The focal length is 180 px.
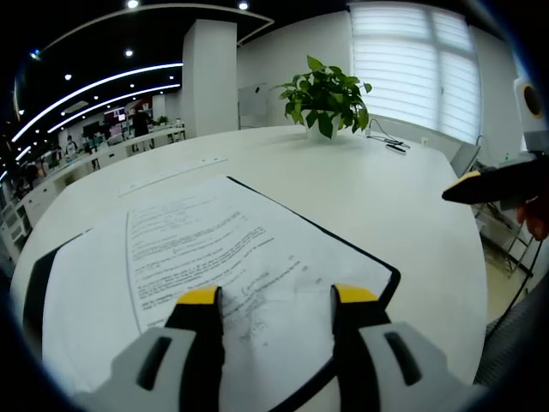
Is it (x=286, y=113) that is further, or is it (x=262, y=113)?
(x=262, y=113)

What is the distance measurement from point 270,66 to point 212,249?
11.477 feet

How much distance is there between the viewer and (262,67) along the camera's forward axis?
267.0 cm

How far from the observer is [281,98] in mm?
706

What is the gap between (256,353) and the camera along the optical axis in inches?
3.03

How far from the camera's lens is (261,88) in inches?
106.52

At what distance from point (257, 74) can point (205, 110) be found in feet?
4.751

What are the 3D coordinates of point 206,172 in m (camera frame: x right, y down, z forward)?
(-0.153, -0.073, 0.368)

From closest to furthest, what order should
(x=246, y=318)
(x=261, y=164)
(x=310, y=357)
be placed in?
(x=310, y=357), (x=246, y=318), (x=261, y=164)

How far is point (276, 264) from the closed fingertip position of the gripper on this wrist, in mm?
26

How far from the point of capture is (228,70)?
216.6 centimetres

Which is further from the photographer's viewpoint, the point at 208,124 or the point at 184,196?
the point at 208,124

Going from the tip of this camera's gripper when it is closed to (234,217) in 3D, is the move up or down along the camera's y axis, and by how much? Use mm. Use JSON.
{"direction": "up", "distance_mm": 45}

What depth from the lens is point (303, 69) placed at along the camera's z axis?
85.52 inches

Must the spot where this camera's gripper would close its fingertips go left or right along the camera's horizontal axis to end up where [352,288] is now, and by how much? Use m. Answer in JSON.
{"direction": "right", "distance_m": 0.041}

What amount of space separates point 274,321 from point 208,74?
9.632 ft

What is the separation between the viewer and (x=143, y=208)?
0.216 meters

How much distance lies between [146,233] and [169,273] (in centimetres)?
8.0

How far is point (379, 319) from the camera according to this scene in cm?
5.8

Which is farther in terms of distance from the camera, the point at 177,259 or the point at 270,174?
the point at 270,174

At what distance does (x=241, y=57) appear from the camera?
9.673ft

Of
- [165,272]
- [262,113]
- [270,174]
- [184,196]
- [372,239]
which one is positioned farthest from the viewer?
[262,113]

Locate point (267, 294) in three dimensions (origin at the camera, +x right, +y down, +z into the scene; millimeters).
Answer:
(-6, 62, 114)

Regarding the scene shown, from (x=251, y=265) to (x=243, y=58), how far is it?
4.342 m

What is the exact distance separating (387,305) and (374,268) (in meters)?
0.035

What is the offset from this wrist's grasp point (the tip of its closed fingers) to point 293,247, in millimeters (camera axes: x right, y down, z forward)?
(12, -21, 40)

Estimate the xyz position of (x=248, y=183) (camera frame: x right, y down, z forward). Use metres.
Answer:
(-0.049, -0.039, 0.309)
